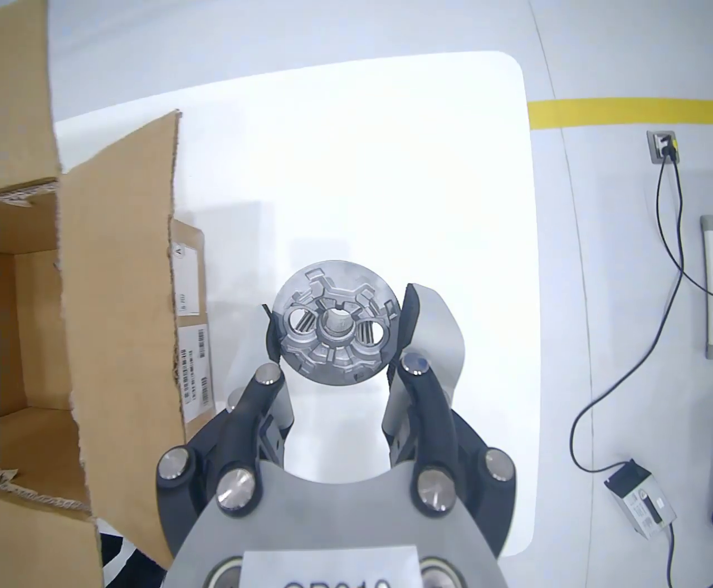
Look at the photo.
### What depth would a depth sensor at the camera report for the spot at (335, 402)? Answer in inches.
~12.3 in

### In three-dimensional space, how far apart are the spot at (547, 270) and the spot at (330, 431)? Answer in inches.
~33.9 in

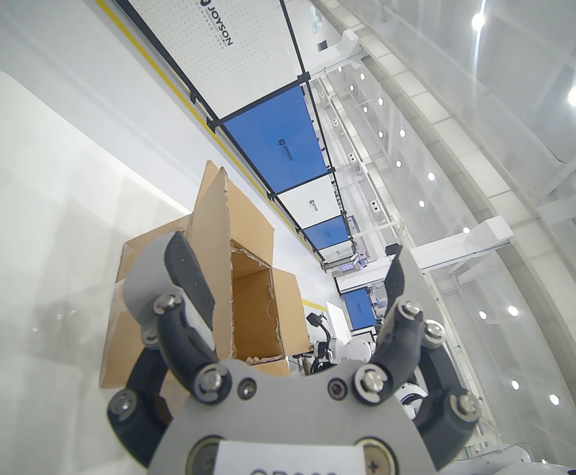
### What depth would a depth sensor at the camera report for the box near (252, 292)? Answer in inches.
~24.0 in

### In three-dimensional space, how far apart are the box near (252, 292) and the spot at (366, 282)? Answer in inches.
~233.4 in

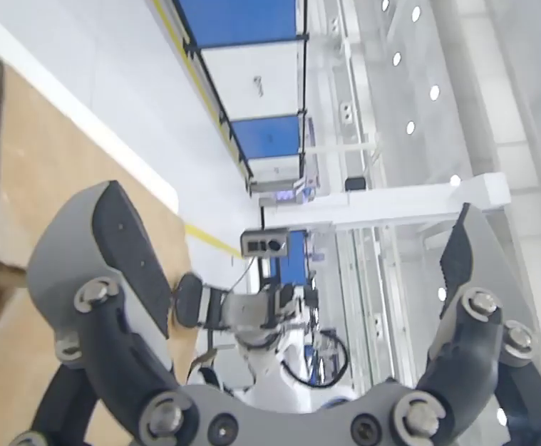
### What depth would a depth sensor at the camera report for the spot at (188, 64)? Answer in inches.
~119.2 in

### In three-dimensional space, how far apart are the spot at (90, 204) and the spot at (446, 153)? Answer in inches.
~263.1 in

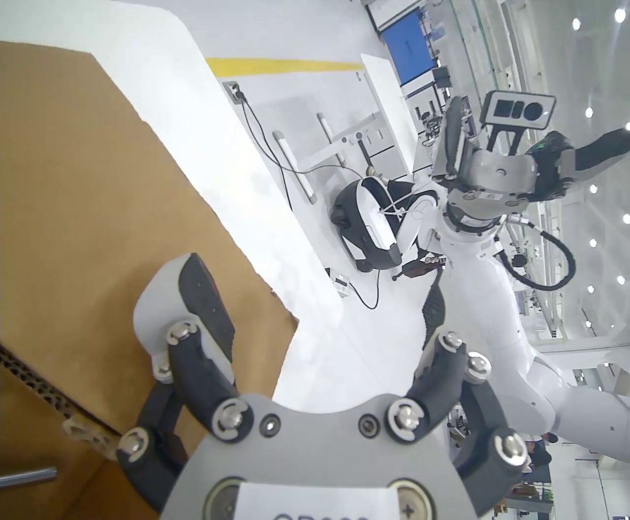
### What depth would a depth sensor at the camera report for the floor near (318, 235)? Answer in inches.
~63.0 in

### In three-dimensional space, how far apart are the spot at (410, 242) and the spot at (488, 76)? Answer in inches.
~206.2 in

